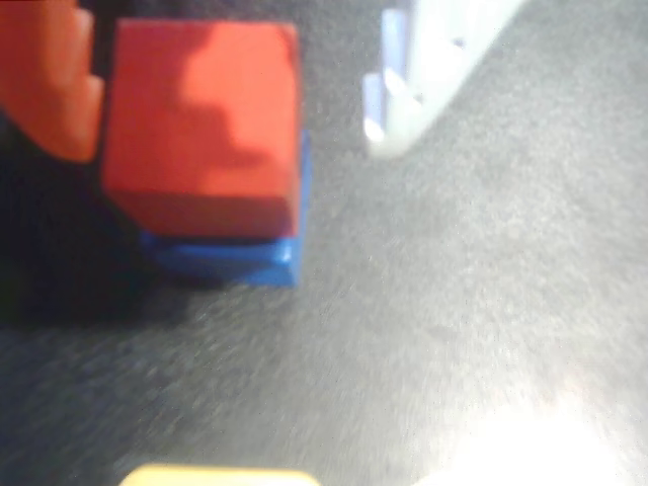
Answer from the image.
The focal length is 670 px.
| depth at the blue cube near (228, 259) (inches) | 5.1 |
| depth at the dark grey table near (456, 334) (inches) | 5.7 |
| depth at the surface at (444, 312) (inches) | 5.8 |
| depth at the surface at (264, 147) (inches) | 3.9 |
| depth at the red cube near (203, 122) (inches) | 4.0 |
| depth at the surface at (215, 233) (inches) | 4.7 |
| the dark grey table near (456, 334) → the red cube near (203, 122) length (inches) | 3.0 |
